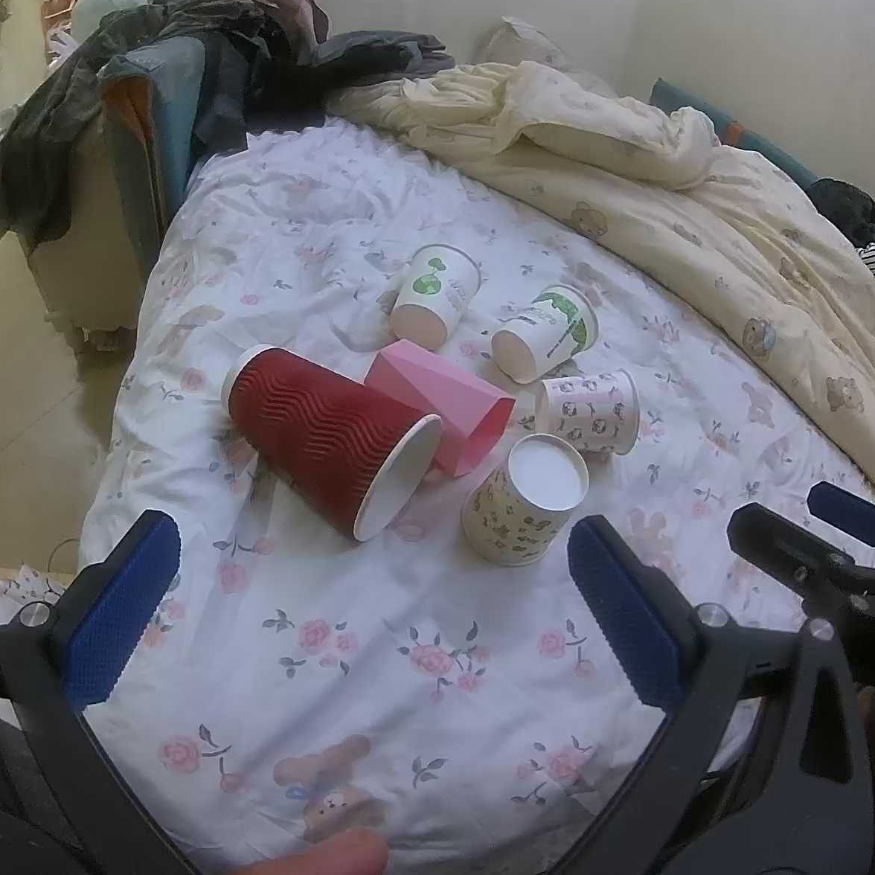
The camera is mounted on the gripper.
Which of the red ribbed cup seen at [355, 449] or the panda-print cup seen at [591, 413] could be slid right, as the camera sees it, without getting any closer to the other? The panda-print cup.
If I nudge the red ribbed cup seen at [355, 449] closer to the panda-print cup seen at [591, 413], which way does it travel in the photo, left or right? Right.
